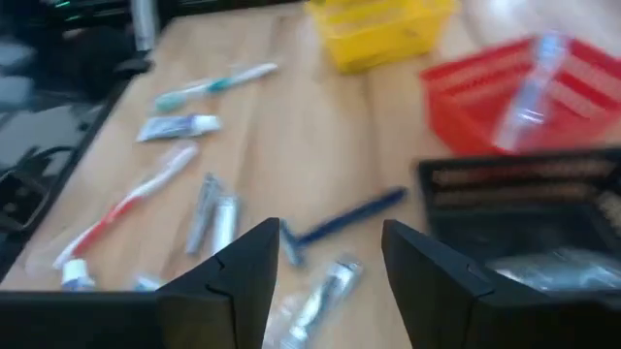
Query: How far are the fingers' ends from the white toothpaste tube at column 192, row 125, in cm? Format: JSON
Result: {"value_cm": 28.3}
